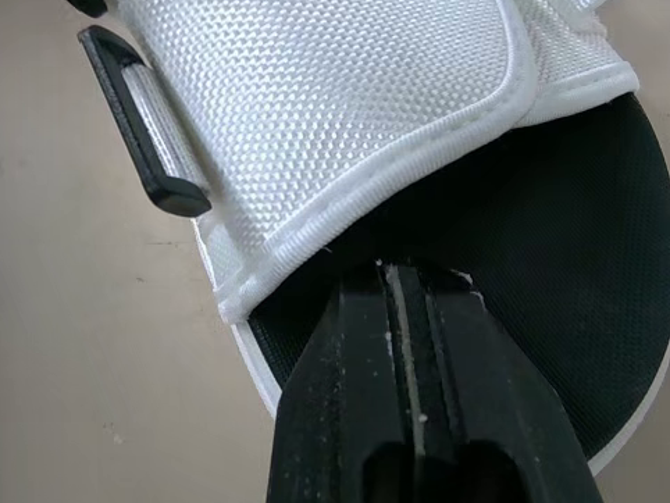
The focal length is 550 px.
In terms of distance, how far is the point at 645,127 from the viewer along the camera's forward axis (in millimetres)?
120

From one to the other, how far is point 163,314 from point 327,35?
8.2 centimetres

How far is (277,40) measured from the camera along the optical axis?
0.089 metres

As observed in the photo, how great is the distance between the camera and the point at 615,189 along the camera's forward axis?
0.362 feet

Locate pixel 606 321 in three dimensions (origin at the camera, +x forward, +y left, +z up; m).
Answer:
(0.099, -0.050, -0.013)

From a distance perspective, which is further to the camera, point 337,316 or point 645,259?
point 645,259

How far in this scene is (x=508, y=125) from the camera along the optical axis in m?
0.091

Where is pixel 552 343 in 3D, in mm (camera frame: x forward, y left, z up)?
(96, -39, -16)

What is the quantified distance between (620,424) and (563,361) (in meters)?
0.014

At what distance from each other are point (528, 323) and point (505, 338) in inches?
1.12

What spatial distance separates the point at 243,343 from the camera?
0.095 m

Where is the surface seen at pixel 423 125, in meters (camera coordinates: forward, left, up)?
(0.085, -0.014, 0.020)

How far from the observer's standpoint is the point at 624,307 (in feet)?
0.327

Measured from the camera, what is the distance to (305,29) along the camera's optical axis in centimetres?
8.9

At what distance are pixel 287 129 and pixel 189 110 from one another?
20 millimetres

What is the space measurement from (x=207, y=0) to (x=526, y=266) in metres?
0.075

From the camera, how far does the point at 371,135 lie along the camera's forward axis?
8.4 centimetres

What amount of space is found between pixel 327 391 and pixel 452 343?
0.016 meters

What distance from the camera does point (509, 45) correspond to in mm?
94

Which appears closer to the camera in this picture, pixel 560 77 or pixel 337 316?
pixel 337 316
